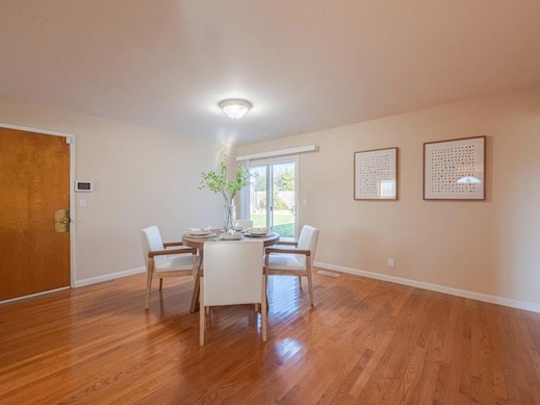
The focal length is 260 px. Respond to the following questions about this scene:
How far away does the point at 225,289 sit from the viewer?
2.16m

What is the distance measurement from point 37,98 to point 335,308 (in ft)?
13.3

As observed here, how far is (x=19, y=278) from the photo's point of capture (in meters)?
2.85

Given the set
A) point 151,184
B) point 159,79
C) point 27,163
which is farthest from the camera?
point 151,184

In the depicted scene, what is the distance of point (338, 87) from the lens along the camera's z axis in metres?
2.71

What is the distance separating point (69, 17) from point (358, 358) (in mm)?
3021

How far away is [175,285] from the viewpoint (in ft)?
11.2

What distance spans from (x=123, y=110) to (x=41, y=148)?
1.05 m

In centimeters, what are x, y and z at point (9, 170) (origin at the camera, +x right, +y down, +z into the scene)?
(-292, -36, 275)

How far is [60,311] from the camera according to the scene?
2.60 m

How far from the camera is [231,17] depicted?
160 cm

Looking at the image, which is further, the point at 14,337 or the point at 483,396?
the point at 14,337

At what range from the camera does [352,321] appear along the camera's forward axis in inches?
101

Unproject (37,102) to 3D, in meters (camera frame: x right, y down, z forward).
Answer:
(-2.76, -1.19, 2.92)

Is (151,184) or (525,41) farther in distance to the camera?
(151,184)

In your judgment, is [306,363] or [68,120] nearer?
[306,363]

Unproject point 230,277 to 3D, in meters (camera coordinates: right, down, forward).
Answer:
(-0.33, 0.61, 2.15)

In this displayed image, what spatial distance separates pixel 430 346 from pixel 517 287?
61.5 inches

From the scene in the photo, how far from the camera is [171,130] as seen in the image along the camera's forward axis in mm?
4273

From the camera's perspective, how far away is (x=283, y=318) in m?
2.60

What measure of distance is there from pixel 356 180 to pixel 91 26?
3559 millimetres

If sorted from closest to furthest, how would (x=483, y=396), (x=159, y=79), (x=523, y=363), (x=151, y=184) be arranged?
(x=483, y=396) → (x=523, y=363) → (x=159, y=79) → (x=151, y=184)

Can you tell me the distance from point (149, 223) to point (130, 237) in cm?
36
